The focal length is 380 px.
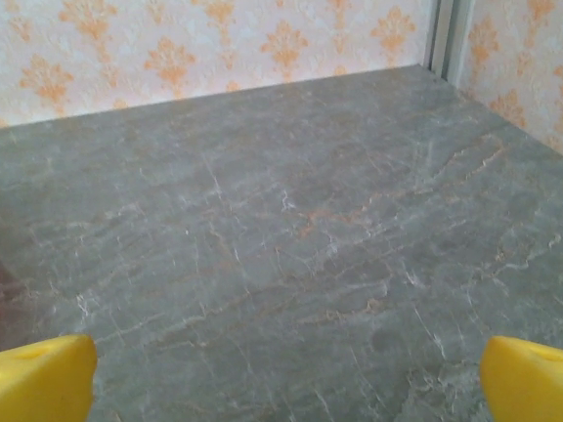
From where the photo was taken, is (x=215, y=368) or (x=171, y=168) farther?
(x=171, y=168)

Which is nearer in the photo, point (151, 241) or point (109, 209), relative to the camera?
point (151, 241)

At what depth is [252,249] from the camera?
243 mm

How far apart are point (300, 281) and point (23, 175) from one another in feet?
0.936

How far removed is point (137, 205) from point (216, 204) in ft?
0.205

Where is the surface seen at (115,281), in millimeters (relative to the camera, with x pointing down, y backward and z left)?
(43, -232, 100)

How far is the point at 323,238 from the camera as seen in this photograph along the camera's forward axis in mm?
246

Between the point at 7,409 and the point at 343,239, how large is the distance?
198 mm

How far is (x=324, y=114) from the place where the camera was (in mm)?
390

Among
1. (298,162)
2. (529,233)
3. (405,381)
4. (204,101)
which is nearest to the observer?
(405,381)

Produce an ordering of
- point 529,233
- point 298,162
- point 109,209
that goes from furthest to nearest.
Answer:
1. point 298,162
2. point 109,209
3. point 529,233

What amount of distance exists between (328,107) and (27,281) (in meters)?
0.307

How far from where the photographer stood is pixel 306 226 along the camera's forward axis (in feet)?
0.843

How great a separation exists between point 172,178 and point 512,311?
0.257m

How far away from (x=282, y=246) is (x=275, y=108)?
0.216 meters

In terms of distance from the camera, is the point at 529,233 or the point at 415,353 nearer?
the point at 415,353

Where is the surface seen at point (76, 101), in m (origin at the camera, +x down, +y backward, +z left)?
(-0.134, -0.467, 0.250)

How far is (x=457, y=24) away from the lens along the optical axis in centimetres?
46.4

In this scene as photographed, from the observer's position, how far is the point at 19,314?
0.719ft

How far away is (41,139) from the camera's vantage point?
1.331 feet

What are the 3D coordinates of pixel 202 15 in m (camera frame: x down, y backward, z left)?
(-0.226, -0.440, 0.091)

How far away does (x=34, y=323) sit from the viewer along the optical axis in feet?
0.697

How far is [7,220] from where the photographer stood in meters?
0.293
